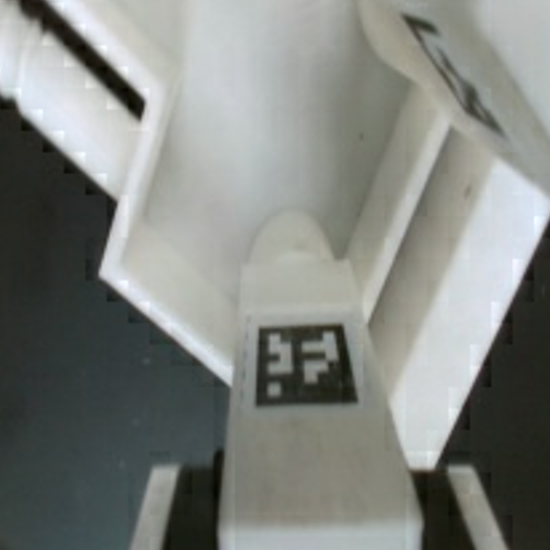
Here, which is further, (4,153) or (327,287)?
(4,153)

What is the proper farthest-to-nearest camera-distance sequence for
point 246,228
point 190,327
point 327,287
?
point 246,228 > point 190,327 > point 327,287

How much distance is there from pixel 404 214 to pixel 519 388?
0.08m

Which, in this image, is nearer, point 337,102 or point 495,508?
point 337,102

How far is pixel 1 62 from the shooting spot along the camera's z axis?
0.12m

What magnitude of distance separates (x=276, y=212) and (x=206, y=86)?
33 millimetres

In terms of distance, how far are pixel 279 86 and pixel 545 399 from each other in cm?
12.6

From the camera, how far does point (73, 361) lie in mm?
156

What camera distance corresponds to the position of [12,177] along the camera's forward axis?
0.14 m

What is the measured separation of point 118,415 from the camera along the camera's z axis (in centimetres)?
16.1

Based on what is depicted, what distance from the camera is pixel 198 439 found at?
6.45 inches

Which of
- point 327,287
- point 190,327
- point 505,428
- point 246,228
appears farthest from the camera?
point 505,428

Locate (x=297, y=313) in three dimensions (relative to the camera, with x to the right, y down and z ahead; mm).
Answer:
(5, 5, 92)

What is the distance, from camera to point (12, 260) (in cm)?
14.8

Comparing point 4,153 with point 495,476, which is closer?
point 4,153

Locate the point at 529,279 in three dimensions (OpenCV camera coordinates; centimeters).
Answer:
(9.4, 0.1, 15.5)

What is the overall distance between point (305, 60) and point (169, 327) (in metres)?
0.06

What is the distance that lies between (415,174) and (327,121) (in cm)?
3.4

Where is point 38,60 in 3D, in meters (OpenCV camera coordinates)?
(-0.064, -0.033, 0.116)

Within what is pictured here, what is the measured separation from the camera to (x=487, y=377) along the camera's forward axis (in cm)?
16.3

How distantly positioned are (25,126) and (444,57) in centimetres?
12.8

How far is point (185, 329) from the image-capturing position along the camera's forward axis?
0.411ft

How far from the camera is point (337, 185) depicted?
144 mm
